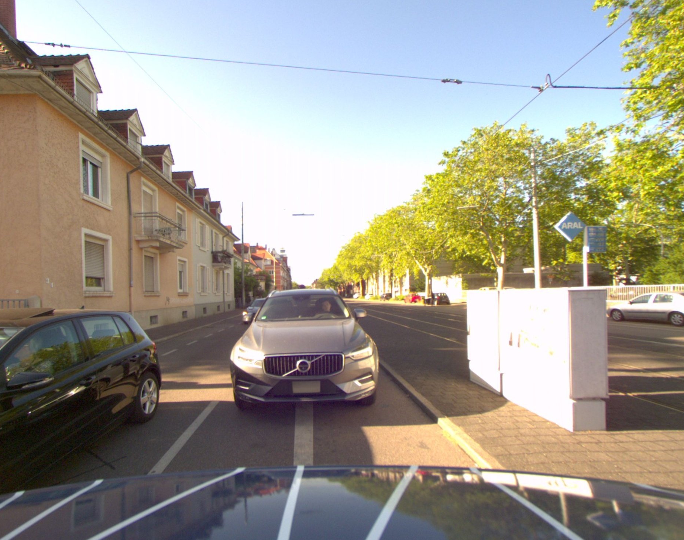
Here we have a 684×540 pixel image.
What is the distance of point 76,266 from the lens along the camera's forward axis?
9.86 metres

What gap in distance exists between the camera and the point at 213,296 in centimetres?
2566

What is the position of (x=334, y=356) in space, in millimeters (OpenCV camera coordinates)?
(-103, 1004, 3831)

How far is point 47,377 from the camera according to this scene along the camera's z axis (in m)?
2.71

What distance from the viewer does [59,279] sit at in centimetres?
902

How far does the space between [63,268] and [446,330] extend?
43.9 feet

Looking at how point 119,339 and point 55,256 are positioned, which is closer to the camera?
point 119,339

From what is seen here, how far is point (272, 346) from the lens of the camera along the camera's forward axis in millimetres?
4134

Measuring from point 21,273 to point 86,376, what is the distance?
839 cm

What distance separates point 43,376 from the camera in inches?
110

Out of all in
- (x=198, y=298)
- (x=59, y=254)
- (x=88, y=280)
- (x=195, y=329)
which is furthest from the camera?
(x=198, y=298)

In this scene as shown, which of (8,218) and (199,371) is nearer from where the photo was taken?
(199,371)

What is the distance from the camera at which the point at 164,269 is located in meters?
16.6

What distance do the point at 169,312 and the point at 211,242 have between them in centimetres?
1001

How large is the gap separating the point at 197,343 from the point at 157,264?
6.48m

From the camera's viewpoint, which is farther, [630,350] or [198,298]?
[198,298]

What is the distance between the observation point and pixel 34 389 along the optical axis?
259cm

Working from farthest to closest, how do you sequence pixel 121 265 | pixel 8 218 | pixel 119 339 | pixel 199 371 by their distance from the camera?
1. pixel 121 265
2. pixel 8 218
3. pixel 199 371
4. pixel 119 339

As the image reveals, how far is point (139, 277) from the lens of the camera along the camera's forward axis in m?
13.8

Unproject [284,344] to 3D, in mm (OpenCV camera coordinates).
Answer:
(-762, 961, 4215)

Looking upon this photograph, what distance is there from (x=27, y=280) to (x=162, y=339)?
15.9ft

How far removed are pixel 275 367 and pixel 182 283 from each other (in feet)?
60.4

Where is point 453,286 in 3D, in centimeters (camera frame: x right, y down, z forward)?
(1492, 249, 4872)
